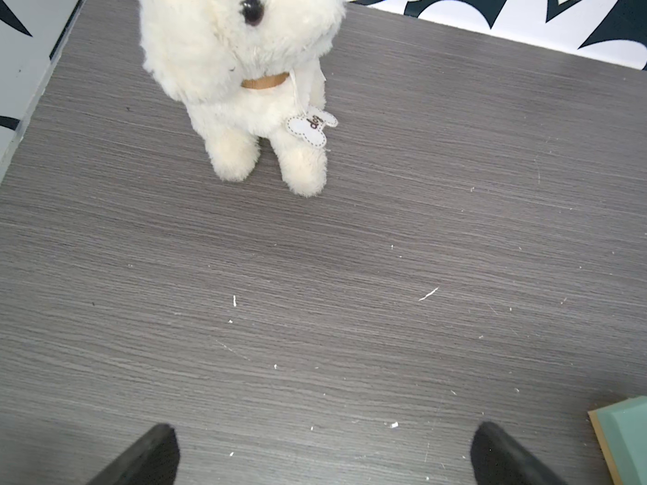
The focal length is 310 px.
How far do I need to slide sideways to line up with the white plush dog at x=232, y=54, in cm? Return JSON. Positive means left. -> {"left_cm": 4.7}
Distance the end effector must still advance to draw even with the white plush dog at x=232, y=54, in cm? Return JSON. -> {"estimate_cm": 13.7}
